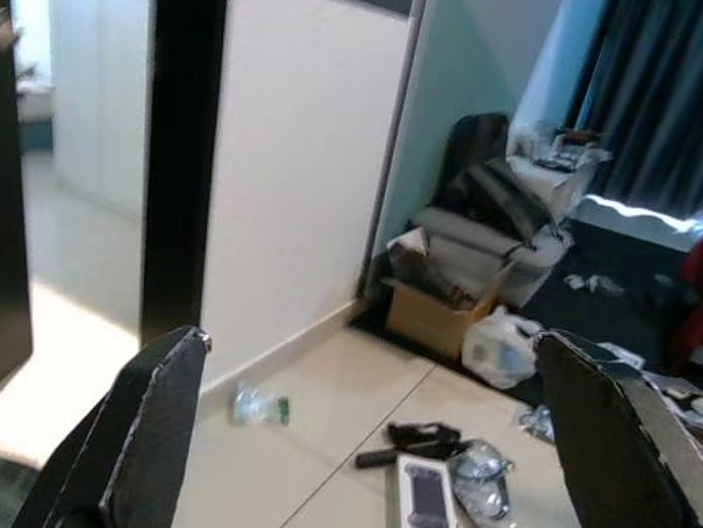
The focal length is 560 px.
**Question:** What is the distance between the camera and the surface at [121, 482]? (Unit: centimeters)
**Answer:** That's 6.9 cm.

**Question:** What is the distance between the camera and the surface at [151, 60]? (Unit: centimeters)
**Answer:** That's 108.6 cm.

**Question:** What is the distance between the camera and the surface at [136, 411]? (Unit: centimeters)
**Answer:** That's 7.7 cm.

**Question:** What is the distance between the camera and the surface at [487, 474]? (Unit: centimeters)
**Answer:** That's 138.9 cm.

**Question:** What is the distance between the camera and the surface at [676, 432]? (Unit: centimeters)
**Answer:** That's 7.7 cm.

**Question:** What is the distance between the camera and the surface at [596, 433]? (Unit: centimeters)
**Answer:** That's 8.7 cm.

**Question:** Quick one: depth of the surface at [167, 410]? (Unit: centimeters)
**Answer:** Somewhere near 8.8 cm.

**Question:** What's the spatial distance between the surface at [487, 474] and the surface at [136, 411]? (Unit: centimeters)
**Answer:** That's roughly 145.4 cm.

